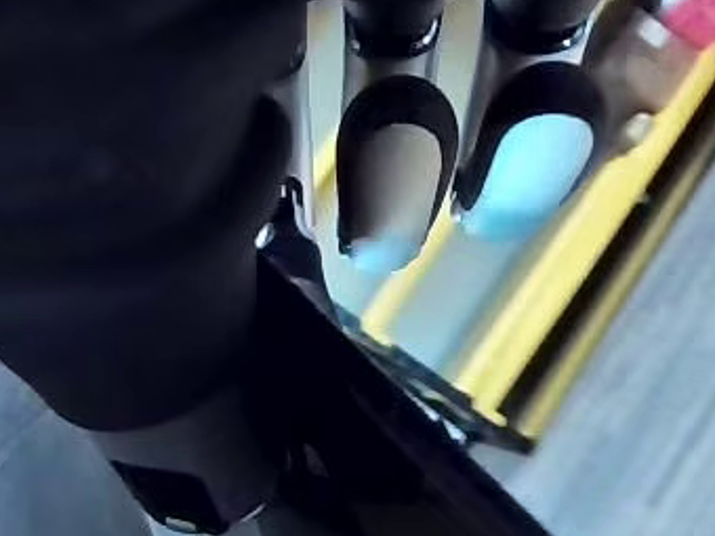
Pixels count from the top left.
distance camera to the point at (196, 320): 6.1 centimetres.
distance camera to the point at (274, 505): 8.6 centimetres.
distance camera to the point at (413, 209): 11.8 centimetres.
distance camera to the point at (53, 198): 4.4 centimetres.
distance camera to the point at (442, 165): 11.5 centimetres.
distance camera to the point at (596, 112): 12.1 centimetres.
